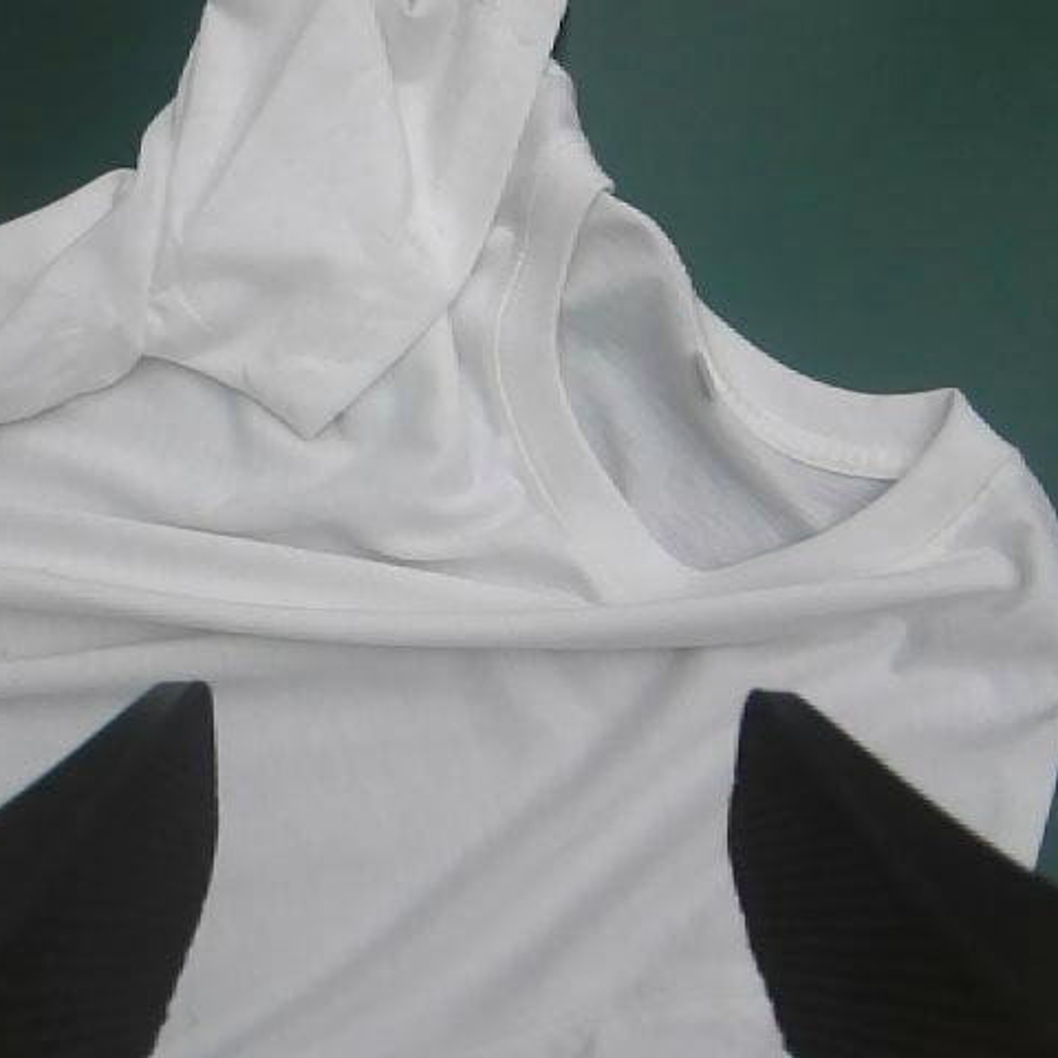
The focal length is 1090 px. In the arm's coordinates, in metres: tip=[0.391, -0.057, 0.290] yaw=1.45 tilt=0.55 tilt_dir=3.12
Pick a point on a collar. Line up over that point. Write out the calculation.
Collar: pixel (730, 477)
Where the gripper would land: (503, 714)
Offset right in the image ≈ 0.070 m
Offset up in the image ≈ 0.074 m
Image right, in the arm's axes = (cos(yaw), sin(yaw)) = (cos(1.45), sin(1.45)) = (0.121, 0.993)
Image up, in the arm's axes = (-sin(yaw), cos(yaw)) = (-0.993, 0.121)
Move = offset right × image right + offset up × image up = 0.070 × (0.121, 0.993) + 0.074 × (-0.993, 0.121) = (-0.065, 0.078) m
Target = tip + move = (0.391, -0.057) + (-0.065, 0.078) = (0.326, 0.021) m
Distance to move = √((-0.065)² + 0.078²) = 0.102 m
Lined up to begin with (within 0.02 m)? 0.102 ≥ 0.02, so no
